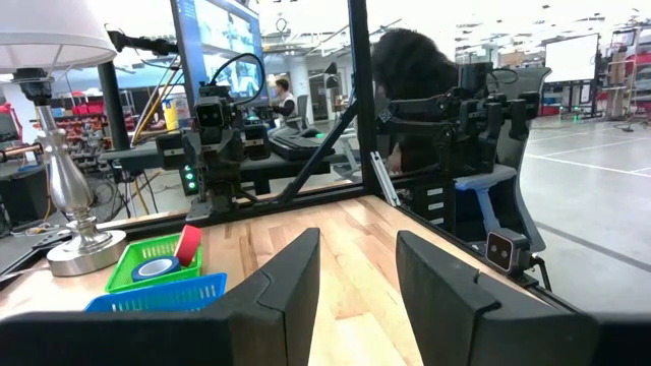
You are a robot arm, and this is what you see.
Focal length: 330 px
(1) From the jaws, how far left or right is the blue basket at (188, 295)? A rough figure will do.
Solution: 0.18 meters to the left
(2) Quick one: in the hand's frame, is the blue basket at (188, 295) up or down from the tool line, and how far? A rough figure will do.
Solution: 0.20 meters down
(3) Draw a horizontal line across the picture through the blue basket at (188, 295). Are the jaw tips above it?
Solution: yes
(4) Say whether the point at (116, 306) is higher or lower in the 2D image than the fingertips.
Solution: lower
